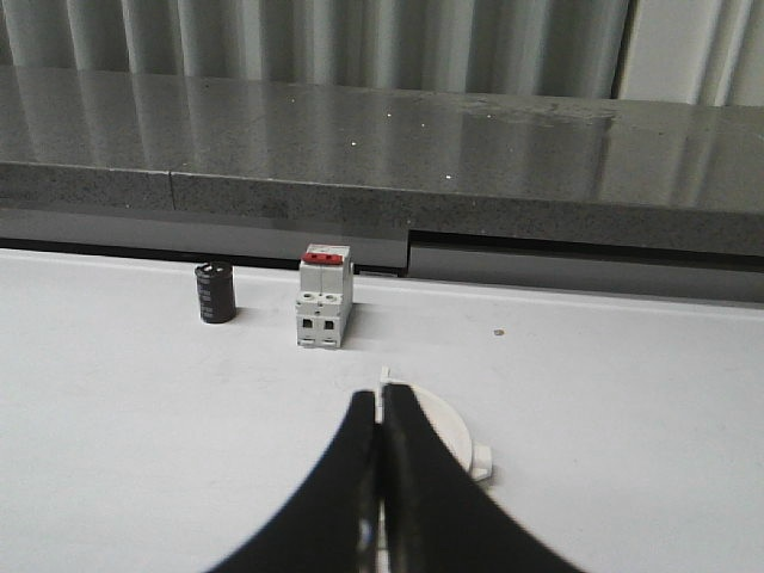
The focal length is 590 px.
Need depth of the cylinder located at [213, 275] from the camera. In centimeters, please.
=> 49.2 centimeters, roughly.
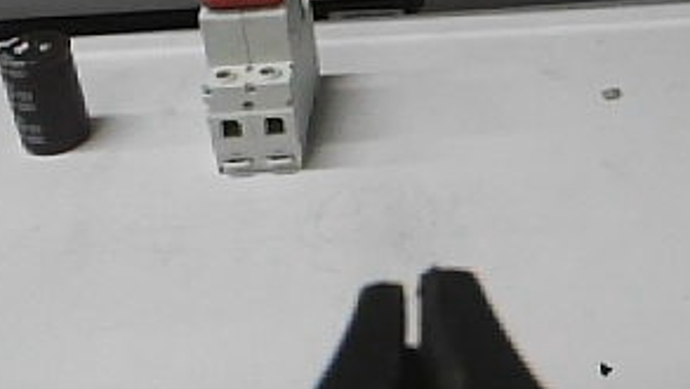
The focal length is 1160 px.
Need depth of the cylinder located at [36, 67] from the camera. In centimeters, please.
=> 48.7 centimeters, roughly.
